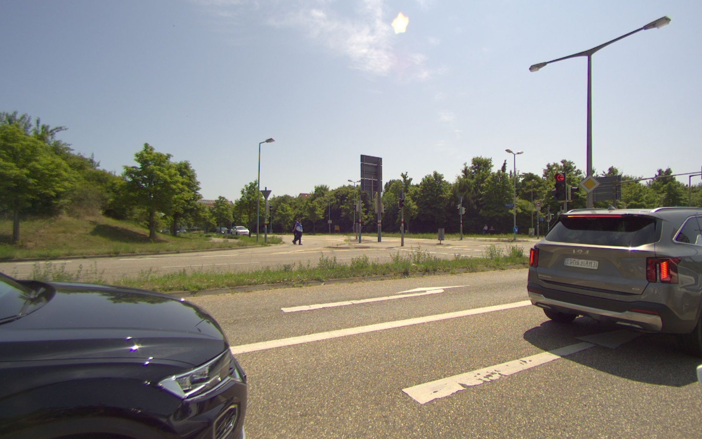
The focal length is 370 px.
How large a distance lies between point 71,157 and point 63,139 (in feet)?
4.60

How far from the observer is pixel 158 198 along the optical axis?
2847cm

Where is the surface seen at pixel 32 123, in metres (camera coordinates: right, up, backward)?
(-26.98, 7.80, -31.83)

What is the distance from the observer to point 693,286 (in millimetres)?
4012

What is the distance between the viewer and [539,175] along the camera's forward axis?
67.3 metres

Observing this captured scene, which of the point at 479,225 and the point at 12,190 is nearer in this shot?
the point at 12,190

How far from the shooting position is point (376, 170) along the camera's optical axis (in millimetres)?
30059

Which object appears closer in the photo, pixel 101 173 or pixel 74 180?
pixel 74 180

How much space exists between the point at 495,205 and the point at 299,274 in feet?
173

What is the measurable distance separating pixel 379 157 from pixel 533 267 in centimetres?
2616

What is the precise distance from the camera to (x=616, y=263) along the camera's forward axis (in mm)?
4207

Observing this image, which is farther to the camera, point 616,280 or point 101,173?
point 101,173

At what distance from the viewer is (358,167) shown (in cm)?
2934

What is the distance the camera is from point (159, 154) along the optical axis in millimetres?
28928

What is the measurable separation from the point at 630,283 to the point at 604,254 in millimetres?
405

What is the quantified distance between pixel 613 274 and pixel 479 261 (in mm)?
7943

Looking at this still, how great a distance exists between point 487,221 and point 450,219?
19.0 ft

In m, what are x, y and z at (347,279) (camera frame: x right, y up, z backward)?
(-0.08, -1.40, -9.07)

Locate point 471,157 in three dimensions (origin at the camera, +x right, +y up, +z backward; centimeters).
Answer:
(2230, 1099, -6834)

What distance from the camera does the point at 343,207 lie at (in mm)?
66667

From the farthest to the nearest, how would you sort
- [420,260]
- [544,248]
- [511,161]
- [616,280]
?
[511,161]
[420,260]
[544,248]
[616,280]

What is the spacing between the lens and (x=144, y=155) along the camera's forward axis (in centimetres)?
2784

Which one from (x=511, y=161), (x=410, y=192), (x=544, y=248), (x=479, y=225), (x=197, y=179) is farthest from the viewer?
(x=410, y=192)
